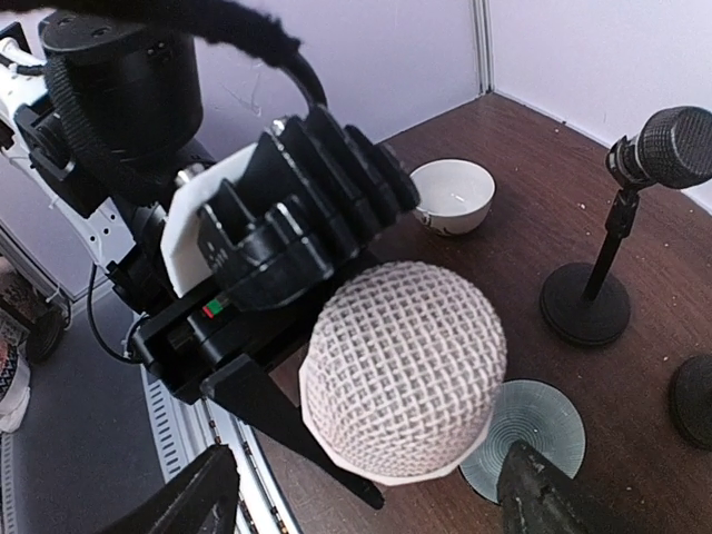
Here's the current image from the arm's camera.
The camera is 369 mm above the tabletop.
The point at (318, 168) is 338 mm above the tabletop.
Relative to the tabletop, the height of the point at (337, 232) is 332 mm.
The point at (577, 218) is 0 mm above the tabletop.
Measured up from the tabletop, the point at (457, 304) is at 307 mm.
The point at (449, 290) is 307 mm above the tabletop.
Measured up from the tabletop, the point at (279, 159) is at 341 mm.
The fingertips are 266 mm off the tabletop.
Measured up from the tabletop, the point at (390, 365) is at 306 mm.
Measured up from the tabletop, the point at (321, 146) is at 340 mm.
